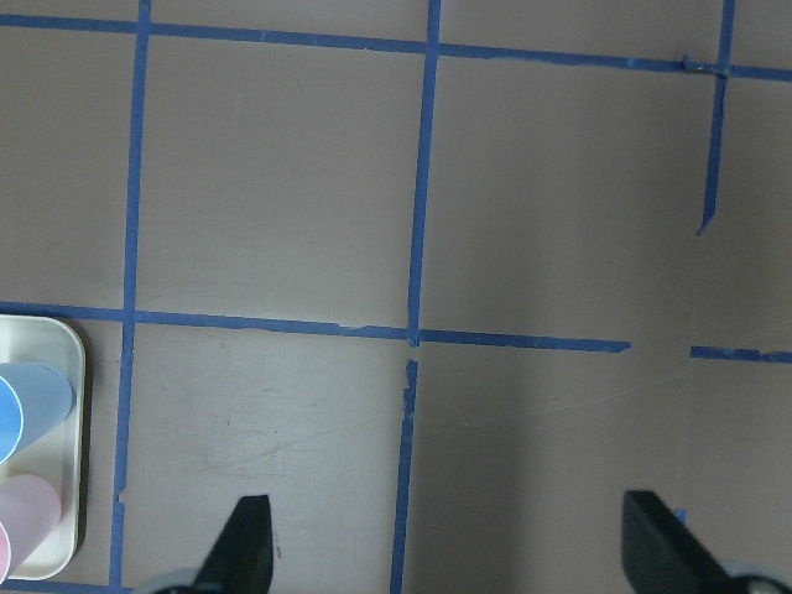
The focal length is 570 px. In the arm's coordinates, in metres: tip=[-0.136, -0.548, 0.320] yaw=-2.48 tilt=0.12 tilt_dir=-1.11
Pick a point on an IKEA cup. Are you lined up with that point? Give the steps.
IKEA cup: at (37, 396)
Where the gripper would land: (409, 369)
Offset right in the picture ≈ -0.276 m
Offset up in the picture ≈ -0.008 m
Picture right, in the arm's axes = (cos(yaw), sin(yaw)) = (cos(-2.48), sin(-2.48)) = (-0.789, -0.614)
Picture up, in the arm's axes = (-sin(yaw), cos(yaw)) = (0.614, -0.789)
Move = offset right * picture right + offset up * picture up = -0.276 * (-0.789, -0.614) + (-0.008) * (0.614, -0.789) = (0.213, 0.176) m
Target = tip + move = (-0.136, -0.548) + (0.213, 0.176) = (0.077, -0.372) m
Distance to move = sqrt(0.213^2 + 0.176^2) = 0.276 m
Lined up (within 0.02 m)? 0.276 >= 0.02, so no
